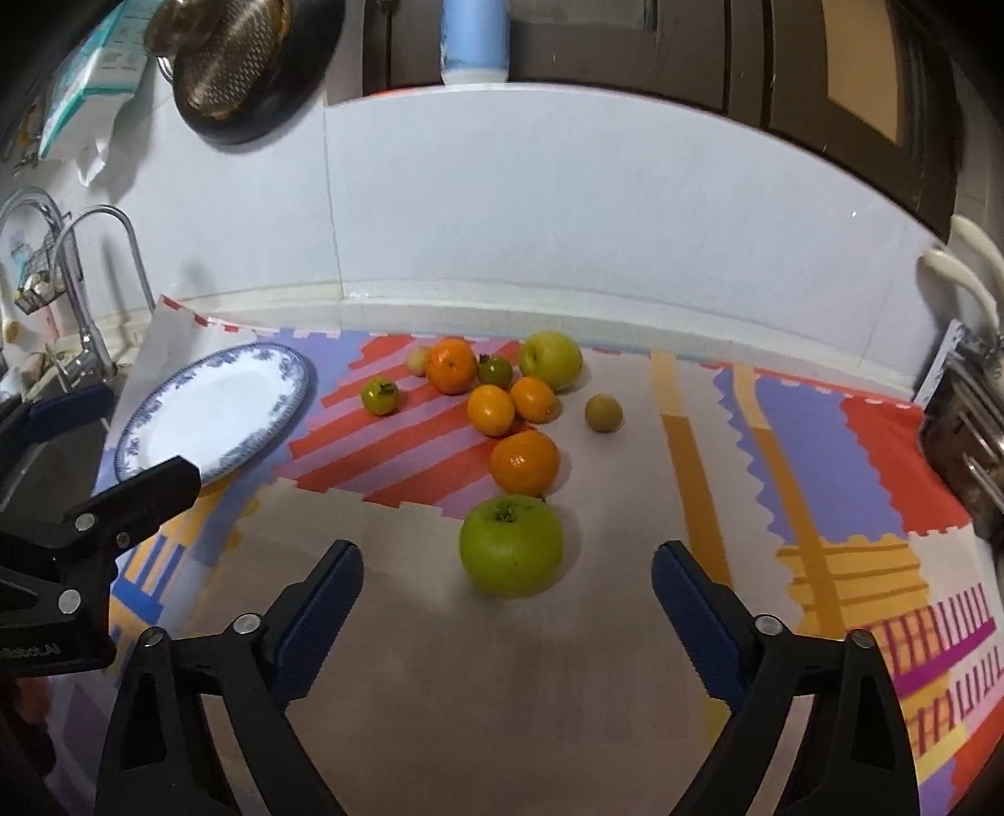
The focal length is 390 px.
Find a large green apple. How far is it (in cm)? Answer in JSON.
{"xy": [510, 536], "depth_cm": 16.2}
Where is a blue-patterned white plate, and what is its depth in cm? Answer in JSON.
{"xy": [228, 403], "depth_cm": 28.9}
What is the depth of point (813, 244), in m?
0.242
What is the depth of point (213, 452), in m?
0.241
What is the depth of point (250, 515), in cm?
20.7
